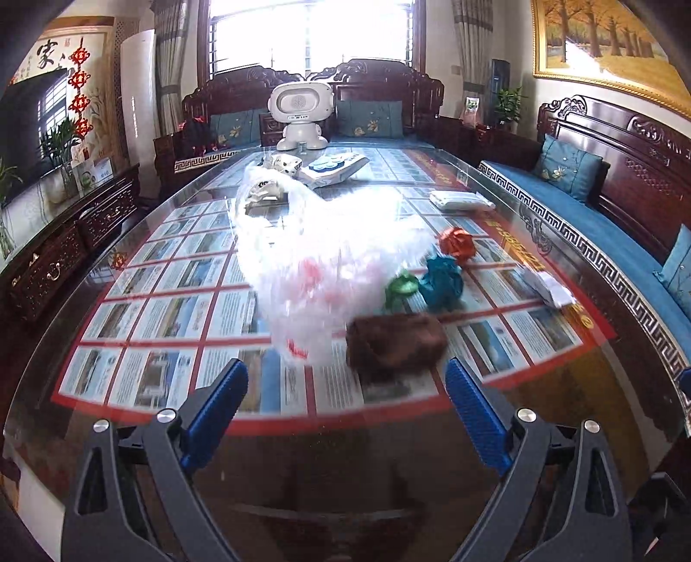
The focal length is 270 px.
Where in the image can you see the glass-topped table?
[302,454]

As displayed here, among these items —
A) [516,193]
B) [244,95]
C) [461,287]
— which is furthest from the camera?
[244,95]

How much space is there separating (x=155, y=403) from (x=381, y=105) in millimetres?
2129

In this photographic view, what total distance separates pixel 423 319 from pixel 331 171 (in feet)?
1.397

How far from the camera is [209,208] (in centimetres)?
47.7

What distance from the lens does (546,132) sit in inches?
47.53

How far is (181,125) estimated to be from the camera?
138.8cm

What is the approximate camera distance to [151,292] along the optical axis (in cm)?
27.5

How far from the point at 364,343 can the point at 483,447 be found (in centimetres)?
13.3

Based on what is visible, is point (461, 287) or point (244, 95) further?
point (244, 95)

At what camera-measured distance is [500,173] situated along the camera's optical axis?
1.132 meters

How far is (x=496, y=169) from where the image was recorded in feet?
3.882

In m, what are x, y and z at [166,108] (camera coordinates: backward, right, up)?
(-1.492, -1.549, 1.548)

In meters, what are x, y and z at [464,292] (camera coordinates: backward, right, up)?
(-0.281, 0.133, -0.005)

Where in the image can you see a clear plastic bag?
[311,260]

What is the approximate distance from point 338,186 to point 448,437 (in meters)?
0.518

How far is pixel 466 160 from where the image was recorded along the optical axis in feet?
4.760

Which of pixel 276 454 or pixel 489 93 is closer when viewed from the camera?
pixel 276 454

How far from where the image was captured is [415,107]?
170.0 cm
